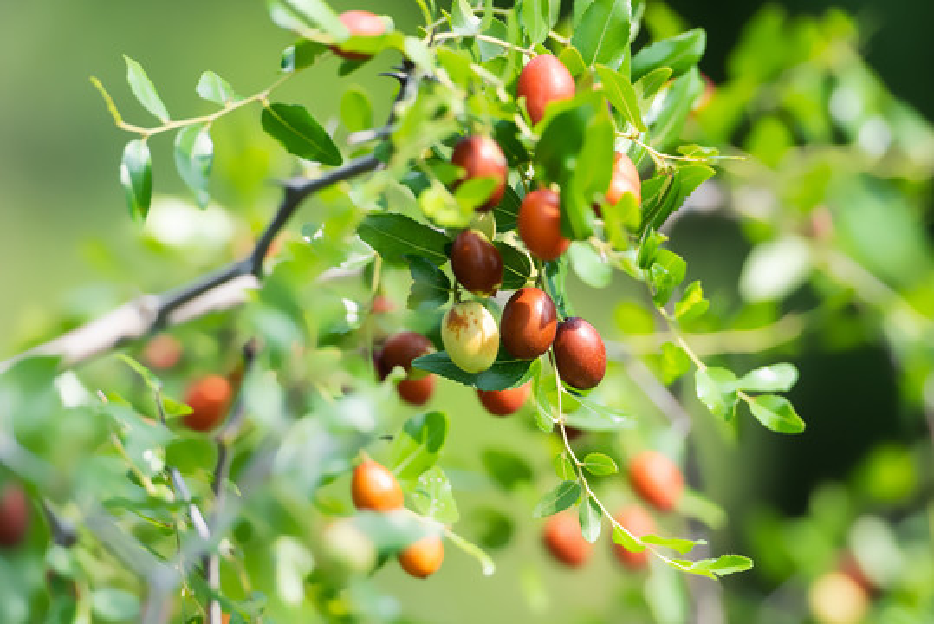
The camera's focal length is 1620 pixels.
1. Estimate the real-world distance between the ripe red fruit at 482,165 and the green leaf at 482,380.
About 8.4 cm
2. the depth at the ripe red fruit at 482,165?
About 50.7 cm
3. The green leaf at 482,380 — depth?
About 55.4 cm
